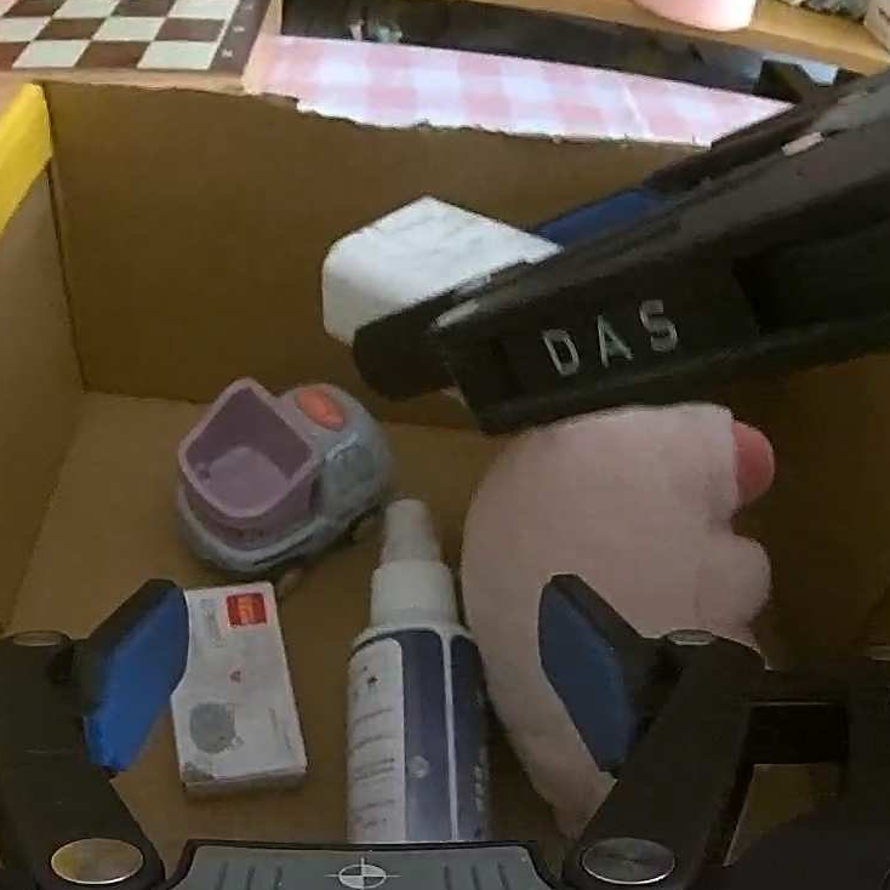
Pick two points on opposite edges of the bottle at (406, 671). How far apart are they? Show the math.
True size ~ 3.1 cm
Endpoints: (348, 673), (481, 670)
Size in pixels = sqrt((481 - 348)**2 + (673 - 670)**2) = 133 px
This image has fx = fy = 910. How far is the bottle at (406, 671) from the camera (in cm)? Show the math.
Depth = focal length * true size / size in pixels = 910 * 3.1 / 133 = 21.2 cm
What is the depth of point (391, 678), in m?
0.200
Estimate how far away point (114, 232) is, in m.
0.252
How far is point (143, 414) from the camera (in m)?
0.292
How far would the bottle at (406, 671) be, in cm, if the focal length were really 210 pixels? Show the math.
Depth = focal length * true size / size in pixels = 210 * 3.1 / 133 = 4.9 cm
